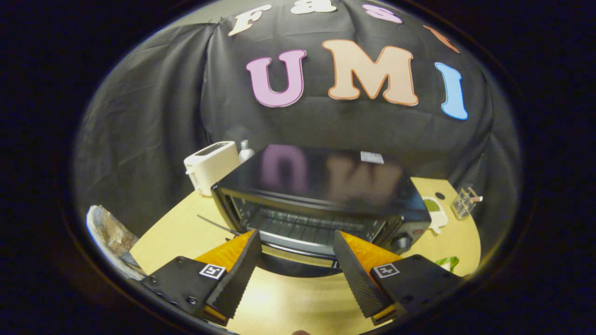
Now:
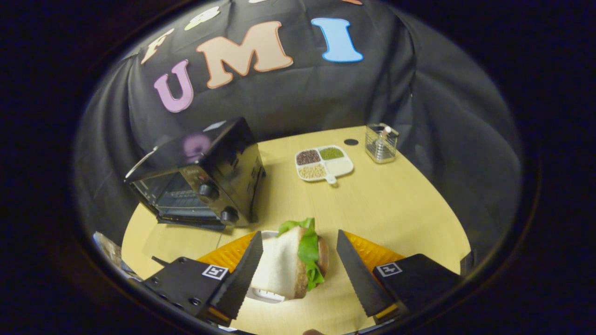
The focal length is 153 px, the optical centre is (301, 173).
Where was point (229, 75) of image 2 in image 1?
[356, 91]
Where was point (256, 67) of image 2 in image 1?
[385, 94]
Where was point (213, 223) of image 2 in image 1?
hidden
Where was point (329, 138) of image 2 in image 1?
[423, 187]
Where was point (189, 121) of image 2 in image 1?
[281, 122]
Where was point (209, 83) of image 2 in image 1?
[331, 91]
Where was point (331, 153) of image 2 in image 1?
[432, 205]
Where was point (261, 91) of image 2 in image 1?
[382, 121]
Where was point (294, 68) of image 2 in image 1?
[416, 109]
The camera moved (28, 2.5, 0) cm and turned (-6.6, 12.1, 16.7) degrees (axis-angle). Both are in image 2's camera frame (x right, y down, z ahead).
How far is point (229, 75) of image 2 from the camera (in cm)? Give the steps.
In image 1: (356, 91)
Lens distortion: too large to triangulate
Depth by eye ≈ 44.1 cm
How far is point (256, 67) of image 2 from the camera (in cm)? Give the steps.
In image 1: (385, 94)
Lens distortion: too large to triangulate
Depth by eye ≈ 43.3 cm
